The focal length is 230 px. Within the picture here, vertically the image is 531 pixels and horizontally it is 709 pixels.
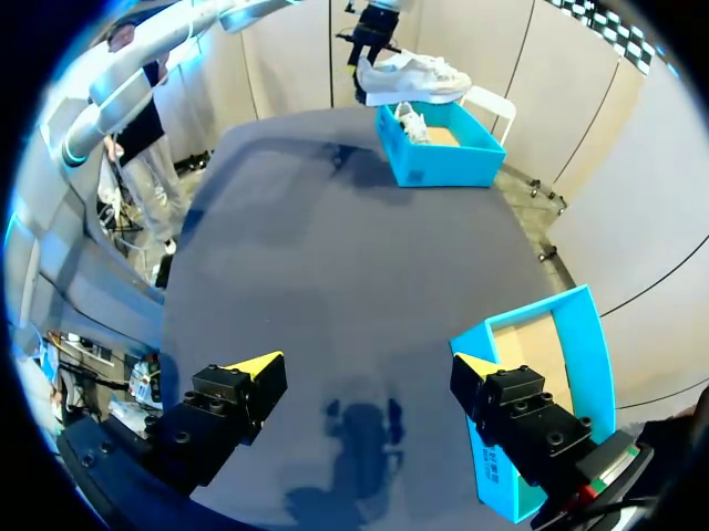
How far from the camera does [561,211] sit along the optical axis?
1.73 meters

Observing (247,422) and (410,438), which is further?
(410,438)

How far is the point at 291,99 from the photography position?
1449 mm

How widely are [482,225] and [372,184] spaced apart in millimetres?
312

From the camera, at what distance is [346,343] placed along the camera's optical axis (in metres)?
0.41

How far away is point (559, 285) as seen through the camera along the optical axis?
1.36 m

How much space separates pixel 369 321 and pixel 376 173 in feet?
1.37

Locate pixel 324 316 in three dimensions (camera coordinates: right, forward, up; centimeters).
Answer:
(-8.5, 42.8, -8.4)

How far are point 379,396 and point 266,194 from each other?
1.847 feet

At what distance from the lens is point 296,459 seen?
0.30 meters

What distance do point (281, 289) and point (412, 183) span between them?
42.2 centimetres

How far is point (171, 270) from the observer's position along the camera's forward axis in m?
0.45

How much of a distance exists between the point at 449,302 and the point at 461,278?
0.07 m

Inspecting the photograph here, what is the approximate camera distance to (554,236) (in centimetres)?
135.7

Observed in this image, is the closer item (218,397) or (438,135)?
(218,397)

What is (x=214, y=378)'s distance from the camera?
0.07 meters

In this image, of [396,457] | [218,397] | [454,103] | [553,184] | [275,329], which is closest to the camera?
[218,397]

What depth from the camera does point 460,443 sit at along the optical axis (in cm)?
32.3

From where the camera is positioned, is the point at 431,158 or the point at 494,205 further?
the point at 494,205

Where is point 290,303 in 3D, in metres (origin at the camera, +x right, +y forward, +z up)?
(-0.154, 0.436, -0.062)

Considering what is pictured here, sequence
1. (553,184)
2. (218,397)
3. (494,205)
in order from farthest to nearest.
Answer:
(553,184) > (494,205) > (218,397)

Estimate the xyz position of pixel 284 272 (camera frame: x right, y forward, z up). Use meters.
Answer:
(-0.178, 0.466, -0.001)

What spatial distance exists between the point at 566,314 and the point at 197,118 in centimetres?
282.8
